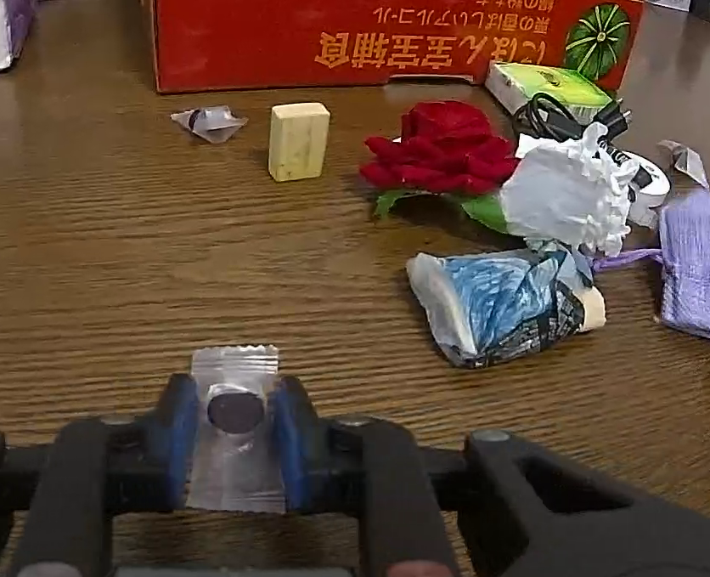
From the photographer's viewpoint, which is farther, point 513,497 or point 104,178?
point 104,178

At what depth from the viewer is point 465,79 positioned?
0.373 meters

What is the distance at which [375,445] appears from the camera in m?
0.099

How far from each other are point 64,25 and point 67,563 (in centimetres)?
43.2

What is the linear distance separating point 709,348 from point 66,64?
37.1 centimetres

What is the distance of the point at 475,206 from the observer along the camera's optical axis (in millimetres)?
242

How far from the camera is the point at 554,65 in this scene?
38.7cm

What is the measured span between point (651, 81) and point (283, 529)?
1.540 feet

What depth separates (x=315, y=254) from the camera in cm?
23.2

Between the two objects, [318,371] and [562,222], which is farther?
[562,222]

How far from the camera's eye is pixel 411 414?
7.20 inches

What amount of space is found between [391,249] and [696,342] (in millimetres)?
129

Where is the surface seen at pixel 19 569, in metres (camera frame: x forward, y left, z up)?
(0.057, 0.035, -0.032)

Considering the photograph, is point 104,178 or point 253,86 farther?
point 253,86

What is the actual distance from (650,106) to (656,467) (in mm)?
323

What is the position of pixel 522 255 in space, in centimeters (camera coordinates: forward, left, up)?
(22.0, -6.0, 1.1)

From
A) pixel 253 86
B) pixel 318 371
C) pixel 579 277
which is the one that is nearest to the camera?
pixel 318 371

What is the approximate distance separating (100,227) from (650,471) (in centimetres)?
21.1

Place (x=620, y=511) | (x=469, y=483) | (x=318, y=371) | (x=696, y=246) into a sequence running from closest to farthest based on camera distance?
(x=620, y=511) < (x=469, y=483) < (x=318, y=371) < (x=696, y=246)

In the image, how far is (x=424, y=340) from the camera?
0.676 feet

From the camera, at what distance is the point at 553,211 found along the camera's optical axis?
0.731 ft

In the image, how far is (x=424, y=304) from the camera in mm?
208

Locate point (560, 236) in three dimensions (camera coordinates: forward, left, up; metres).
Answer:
(0.226, -0.077, 0.018)
